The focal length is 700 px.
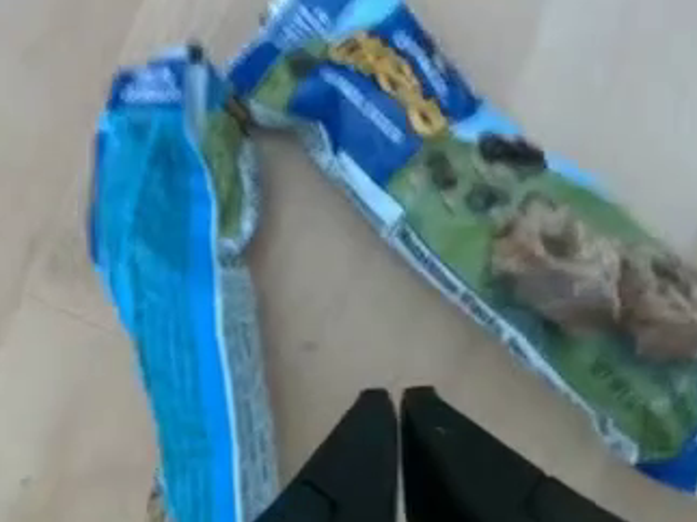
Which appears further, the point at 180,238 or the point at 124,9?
the point at 124,9

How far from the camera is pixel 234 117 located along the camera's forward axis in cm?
15.7

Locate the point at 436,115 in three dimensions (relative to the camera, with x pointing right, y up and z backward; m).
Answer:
(0.018, 0.030, -0.145)

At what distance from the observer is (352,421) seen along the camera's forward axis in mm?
91

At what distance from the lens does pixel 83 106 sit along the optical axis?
178 mm

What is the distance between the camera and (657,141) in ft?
0.519

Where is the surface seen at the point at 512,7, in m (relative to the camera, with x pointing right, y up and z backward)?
(0.038, 0.059, -0.167)

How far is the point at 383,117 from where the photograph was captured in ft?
0.478

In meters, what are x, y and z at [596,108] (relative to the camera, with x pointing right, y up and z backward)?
(0.056, 0.034, -0.161)

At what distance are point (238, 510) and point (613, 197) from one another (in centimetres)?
10.4

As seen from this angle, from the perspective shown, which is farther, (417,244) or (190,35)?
(190,35)

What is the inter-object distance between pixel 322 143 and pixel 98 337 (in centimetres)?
7.3

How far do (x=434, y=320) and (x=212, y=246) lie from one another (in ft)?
0.173

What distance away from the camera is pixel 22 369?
16.9 cm

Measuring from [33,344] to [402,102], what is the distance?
10.7 centimetres

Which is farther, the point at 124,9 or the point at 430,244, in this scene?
the point at 124,9

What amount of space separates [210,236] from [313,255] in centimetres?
3.1

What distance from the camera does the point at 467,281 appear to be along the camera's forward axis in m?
0.136

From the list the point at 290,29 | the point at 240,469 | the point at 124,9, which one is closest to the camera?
the point at 240,469

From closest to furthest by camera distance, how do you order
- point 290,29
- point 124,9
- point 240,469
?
point 240,469
point 290,29
point 124,9

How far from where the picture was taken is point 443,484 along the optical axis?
7.8 cm

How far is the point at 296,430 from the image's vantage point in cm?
15.9
